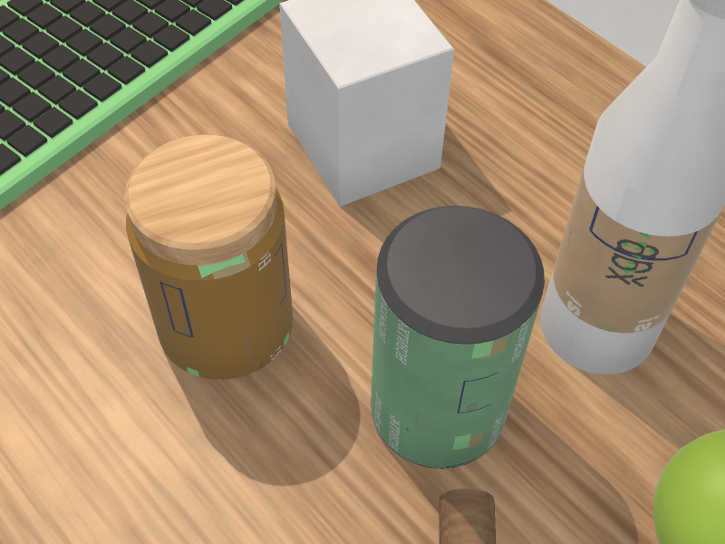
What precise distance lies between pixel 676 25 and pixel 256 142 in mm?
293

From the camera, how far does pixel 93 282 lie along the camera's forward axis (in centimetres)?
52.0

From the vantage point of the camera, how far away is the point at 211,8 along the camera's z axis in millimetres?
622

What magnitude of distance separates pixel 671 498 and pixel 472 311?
123 millimetres

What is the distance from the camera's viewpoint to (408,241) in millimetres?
385

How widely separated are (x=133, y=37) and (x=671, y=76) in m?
0.367

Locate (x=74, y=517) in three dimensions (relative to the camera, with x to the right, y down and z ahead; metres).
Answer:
(-0.132, 0.112, 0.445)

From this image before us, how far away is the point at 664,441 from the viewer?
0.470m

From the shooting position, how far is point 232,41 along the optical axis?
630 millimetres

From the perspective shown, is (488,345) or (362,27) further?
(362,27)

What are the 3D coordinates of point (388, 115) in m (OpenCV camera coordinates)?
(0.014, -0.082, 0.509)

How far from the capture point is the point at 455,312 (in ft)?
1.201

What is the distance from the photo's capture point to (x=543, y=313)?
0.501 meters

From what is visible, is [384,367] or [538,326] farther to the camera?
[538,326]

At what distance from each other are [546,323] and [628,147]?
140 millimetres

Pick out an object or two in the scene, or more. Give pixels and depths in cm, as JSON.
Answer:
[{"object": "can", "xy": [450, 332], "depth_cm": 36.3}, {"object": "jar", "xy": [211, 254], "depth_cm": 40.0}]

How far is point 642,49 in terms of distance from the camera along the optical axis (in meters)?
1.811

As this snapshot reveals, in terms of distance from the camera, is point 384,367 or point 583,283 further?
point 583,283
